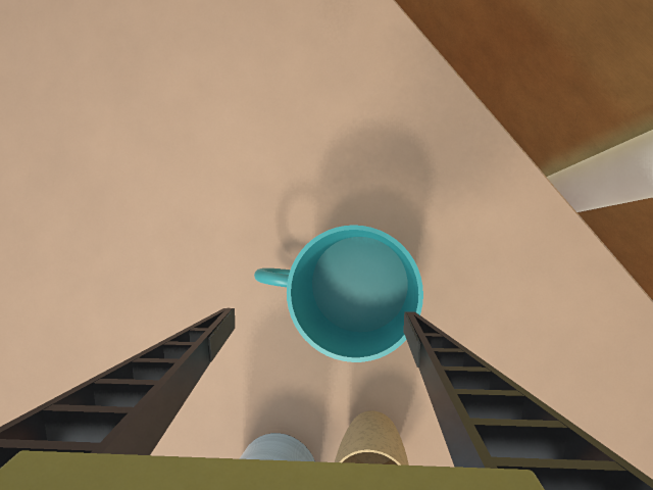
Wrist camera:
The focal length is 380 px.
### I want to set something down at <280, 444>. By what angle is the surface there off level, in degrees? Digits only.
90

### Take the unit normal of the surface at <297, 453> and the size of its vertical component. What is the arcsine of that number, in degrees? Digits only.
0

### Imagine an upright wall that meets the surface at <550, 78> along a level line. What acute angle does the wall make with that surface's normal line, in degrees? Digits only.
90

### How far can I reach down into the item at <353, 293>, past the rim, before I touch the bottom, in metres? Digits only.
0.075

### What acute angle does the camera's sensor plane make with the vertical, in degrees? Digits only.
82

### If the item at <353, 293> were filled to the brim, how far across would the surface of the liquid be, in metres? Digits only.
0.090

